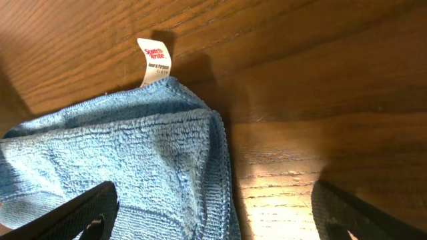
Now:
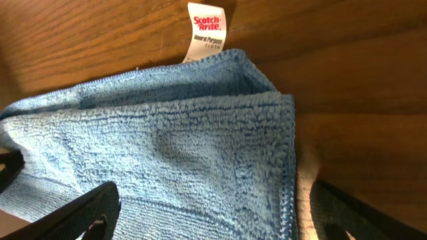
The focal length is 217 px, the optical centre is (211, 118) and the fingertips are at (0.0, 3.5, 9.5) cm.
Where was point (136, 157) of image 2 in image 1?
[108, 167]
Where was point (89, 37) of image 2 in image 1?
[70, 67]
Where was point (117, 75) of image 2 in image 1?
[92, 99]
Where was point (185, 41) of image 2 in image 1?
[142, 68]
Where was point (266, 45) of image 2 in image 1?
[200, 69]
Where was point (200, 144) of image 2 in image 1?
[153, 153]
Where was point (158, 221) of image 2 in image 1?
[131, 225]
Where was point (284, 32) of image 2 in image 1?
[212, 57]
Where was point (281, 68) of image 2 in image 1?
[212, 87]
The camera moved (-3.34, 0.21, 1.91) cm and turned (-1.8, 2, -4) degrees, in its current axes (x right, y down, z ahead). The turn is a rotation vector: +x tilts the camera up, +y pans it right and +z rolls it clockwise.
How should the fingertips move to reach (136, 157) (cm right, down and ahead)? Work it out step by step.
Match in image 1: (108, 167)
Lens distortion: small
Corrected for the turn = (108, 167) rotated by (1.8, -2, 4) degrees = (96, 153)
Parallax in x = 96 - 136 = -40 px
Pixels from centre = 96 - 211 = -115 px
Depth = (focal length × move right - pixels from centre × move ahead) / parallax = (217 × (-3.34) - (-115) × 1.91) / (-40) = (-724.78 - (-219.65)) / (-40) = -505.13 / (-40) = 12.6 cm
Right of the camera = (x - centre x) × depth / focal length = (136 - 211) × 12.6 / 217 = -4.4 cm
Down from the camera = (y - centre y) × depth / focal length = (157 - 118) × 12.6 / 217 = 2.3 cm
Offset = (right, down, depth) - fingertips = (-4.4, 2.3, 12.6) - (0.0, 3.5, 9.5) = (-4.4, -1.2, 3.1) cm
Would closing now pinch that exact spot? no
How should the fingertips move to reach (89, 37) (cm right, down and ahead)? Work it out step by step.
Match in image 1: (70, 67)
Lens distortion: small
Corrected for the turn = (70, 67) rotated by (1.8, -2, 4) degrees = (62, 48)
Parallax in x = 62 - 89 = -27 px
Pixels from centre = 62 - 211 = -149 px
Depth = (focal length × move right - pixels from centre × move ahead) / parallax = (217 × (-3.34) - (-149) × 1.91) / (-27) = (-724.78 - (-284.59)) / (-27) = -440.19 / (-27) = 16.3 cm
Right of the camera = (x - centre x) × depth / focal length = (89 - 211) × 16.3 / 217 = -9.2 cm
Down from the camera = (y - centre y) × depth / focal length = (37 - 118) × 16.3 / 217 = -6.1 cm
Offset = (right, down, depth) - fingertips = (-9.2, -6.1, 16.3) - (0.0, 3.5, 9.5) = (-9.2, -9.6, 6.8) cm
Would closing now pinch that exact spot? no
